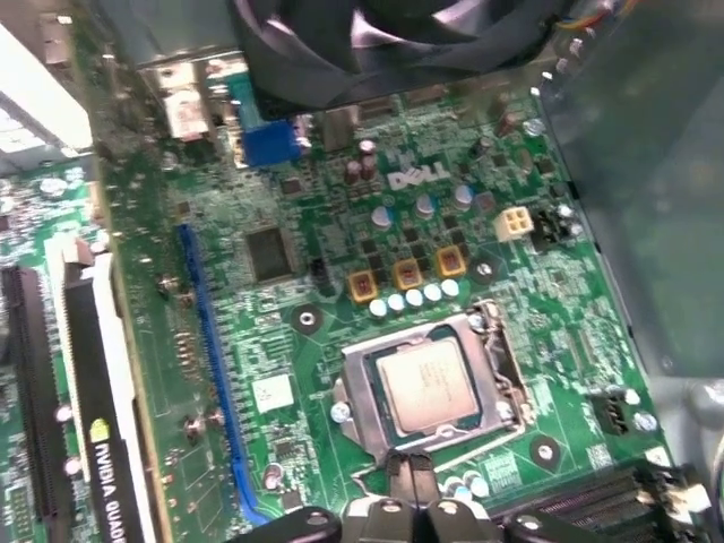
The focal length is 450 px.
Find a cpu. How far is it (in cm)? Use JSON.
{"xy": [427, 386], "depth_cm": 16.9}
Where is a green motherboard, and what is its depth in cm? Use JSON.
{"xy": [284, 362], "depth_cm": 17.3}
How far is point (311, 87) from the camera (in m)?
0.131
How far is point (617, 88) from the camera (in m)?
0.166
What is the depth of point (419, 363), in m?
0.171
